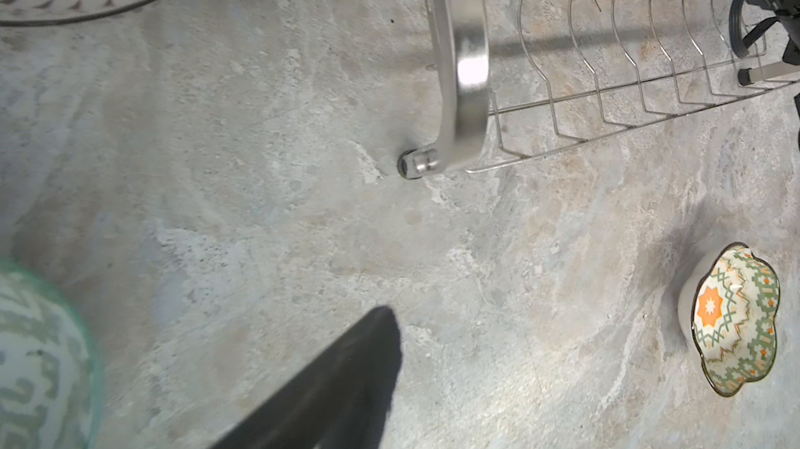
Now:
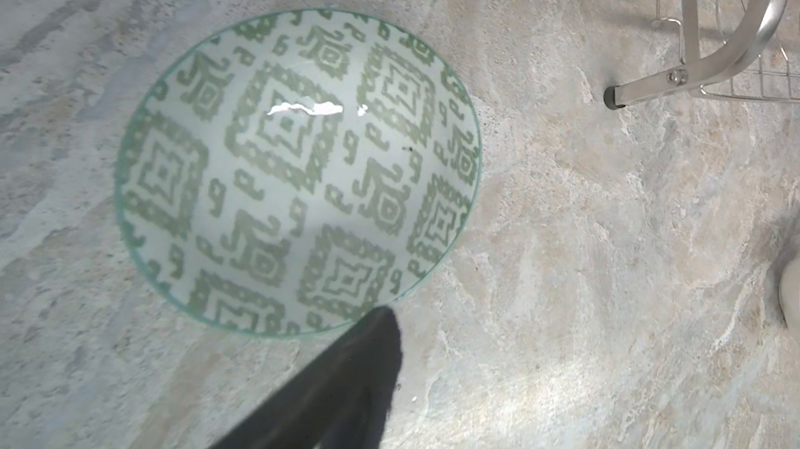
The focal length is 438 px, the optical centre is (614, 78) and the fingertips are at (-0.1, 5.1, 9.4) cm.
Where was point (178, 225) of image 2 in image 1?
out of view
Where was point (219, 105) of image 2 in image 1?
out of view
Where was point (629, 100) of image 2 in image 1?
[435, 159]
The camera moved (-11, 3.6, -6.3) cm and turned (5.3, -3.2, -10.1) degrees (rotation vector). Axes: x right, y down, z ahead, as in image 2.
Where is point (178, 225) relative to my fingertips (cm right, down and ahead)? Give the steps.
Same point in image 1: out of view, so can't triangulate
Depth by eye ~ 16.1 cm
Right of the camera ~ -16.1 cm
Down from the camera ~ 5.0 cm
Offset = (right, down, depth) - fingertips = (-16.1, 5.0, 16.1) - (-0.1, 5.1, 9.4) = (-16.0, -0.1, 6.7) cm
Between the fingers? no
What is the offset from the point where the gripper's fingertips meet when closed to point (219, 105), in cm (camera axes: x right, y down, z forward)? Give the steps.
Same point in image 1: out of view, so can't triangulate
Depth by eye ~ 17.4 cm
Right of the camera = (x - centre x) * depth / focal length = (219 - 614) * 17.4 / 438 = -15.7 cm
Down from the camera = (y - centre y) * depth / focal length = (105 - 78) * 17.4 / 438 = 1.1 cm
Offset = (right, down, depth) - fingertips = (-15.7, 1.1, 17.4) - (-0.1, 5.1, 9.4) = (-15.6, -4.0, 8.0) cm
Between the fingers? no
